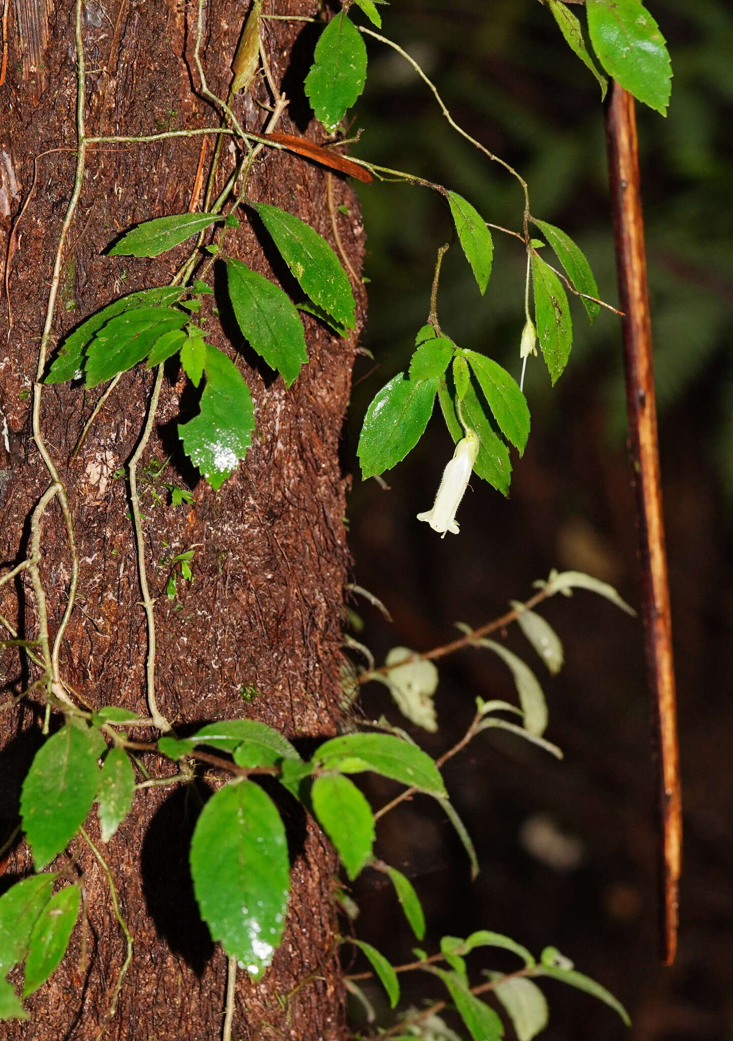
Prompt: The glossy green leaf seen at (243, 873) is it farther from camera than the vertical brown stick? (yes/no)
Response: no

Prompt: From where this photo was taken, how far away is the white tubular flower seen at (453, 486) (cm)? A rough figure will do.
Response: about 36 centimetres

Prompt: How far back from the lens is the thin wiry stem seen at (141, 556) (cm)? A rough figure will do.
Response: about 35 centimetres

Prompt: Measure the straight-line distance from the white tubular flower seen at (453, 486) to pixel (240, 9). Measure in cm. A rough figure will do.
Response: about 14 centimetres

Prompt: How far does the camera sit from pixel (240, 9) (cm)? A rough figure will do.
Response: about 36 centimetres

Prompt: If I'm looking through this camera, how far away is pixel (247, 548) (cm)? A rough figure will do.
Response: about 37 centimetres

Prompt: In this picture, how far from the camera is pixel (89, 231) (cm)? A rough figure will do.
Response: about 35 centimetres

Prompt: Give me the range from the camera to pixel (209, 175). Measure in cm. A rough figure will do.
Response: about 36 centimetres

